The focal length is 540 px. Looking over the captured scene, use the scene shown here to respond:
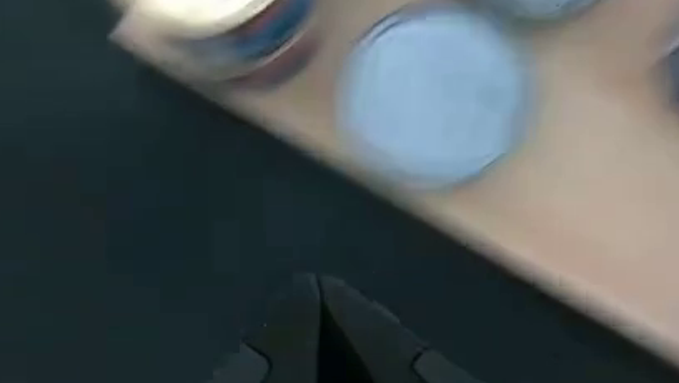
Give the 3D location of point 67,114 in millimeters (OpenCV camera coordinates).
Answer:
(-181, -52, 340)

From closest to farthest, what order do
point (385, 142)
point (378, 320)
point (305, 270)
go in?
point (378, 320), point (385, 142), point (305, 270)

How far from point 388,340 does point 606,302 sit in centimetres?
22.3

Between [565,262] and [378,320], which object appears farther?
[565,262]

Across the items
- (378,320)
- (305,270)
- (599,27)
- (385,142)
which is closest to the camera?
(378,320)

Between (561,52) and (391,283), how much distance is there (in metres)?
0.15

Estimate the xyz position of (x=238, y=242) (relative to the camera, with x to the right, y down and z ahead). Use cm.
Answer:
(-6.1, 3.1, 32.2)

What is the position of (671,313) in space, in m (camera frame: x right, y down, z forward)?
(0.148, 0.055, 0.262)

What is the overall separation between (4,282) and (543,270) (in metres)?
0.32

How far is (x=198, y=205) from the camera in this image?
32.6cm

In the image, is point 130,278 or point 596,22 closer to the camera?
point 596,22

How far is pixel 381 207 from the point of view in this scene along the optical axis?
0.32 m

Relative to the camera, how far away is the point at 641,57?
0.28 meters

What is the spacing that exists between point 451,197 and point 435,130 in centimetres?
4.1

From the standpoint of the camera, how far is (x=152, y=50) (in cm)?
29.7

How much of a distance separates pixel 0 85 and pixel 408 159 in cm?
28.8

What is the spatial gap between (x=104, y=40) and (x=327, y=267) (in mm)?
211

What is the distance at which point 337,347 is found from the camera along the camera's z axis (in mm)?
80

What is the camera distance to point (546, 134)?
27.5cm

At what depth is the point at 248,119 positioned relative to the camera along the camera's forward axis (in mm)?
332

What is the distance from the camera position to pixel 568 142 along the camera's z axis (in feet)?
0.90

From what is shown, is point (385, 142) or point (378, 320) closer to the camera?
point (378, 320)

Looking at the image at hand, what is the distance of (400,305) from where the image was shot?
31.1 centimetres
